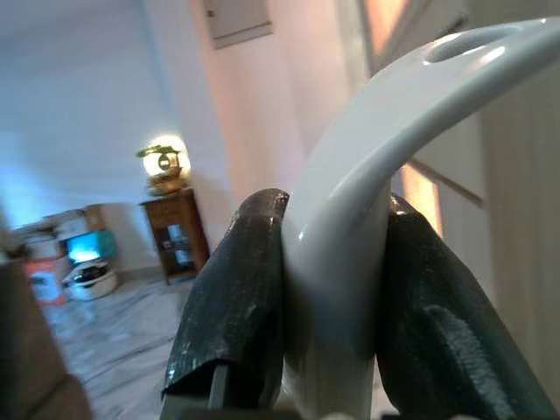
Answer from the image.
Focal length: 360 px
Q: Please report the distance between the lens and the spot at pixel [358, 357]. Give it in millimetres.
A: Estimated at 72 mm.
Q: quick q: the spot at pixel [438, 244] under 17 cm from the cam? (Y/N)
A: Y.
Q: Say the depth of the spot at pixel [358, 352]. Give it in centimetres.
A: Roughly 7.1 cm.
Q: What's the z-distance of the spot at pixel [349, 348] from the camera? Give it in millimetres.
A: The camera is 69 mm from the spot at pixel [349, 348].
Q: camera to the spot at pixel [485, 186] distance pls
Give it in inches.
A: Around 23.7 in.
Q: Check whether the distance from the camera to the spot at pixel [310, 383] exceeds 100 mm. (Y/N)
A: N.
